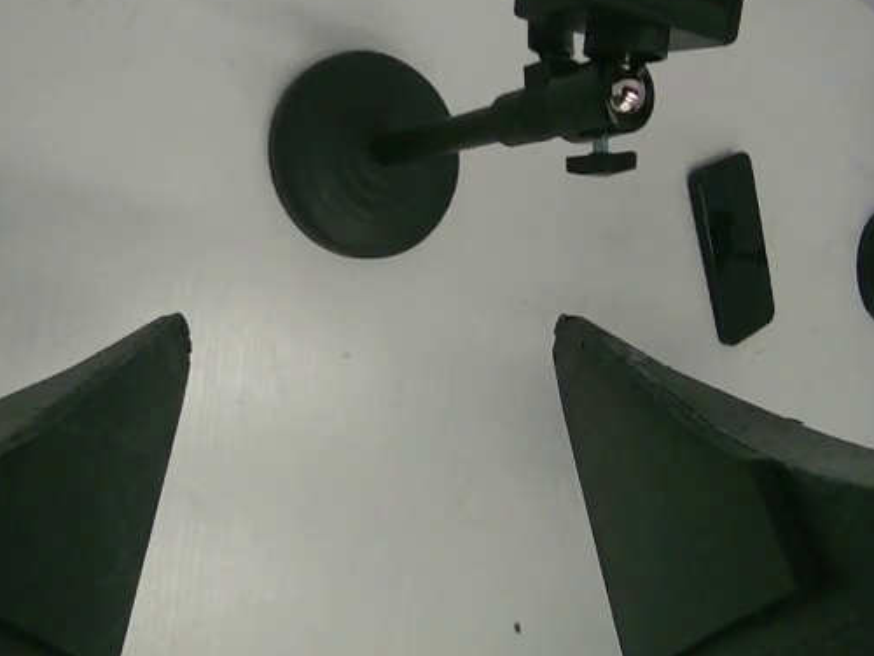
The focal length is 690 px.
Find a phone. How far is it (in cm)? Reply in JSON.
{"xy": [721, 186], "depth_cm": 53.0}
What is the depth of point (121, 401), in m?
0.111
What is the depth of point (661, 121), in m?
0.508
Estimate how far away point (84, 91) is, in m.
0.306
